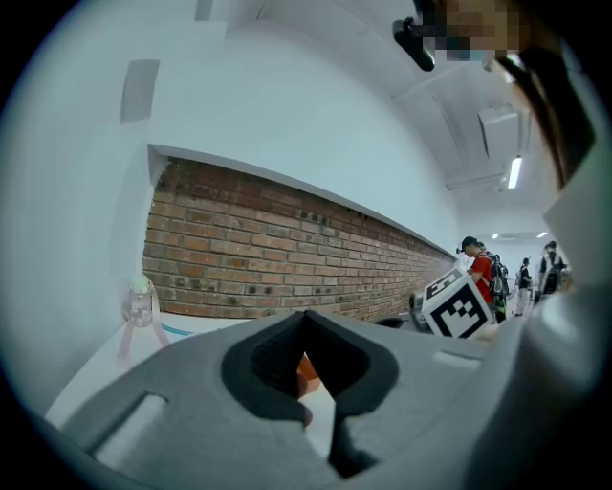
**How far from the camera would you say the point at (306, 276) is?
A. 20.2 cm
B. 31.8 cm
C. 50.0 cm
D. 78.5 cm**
D. 78.5 cm

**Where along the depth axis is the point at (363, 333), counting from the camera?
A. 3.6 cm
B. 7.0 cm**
B. 7.0 cm

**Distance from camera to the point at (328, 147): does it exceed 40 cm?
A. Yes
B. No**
A. Yes

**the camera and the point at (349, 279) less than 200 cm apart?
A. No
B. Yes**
B. Yes

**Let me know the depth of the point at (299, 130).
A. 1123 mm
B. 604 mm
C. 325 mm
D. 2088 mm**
B. 604 mm

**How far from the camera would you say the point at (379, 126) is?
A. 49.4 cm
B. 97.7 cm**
B. 97.7 cm

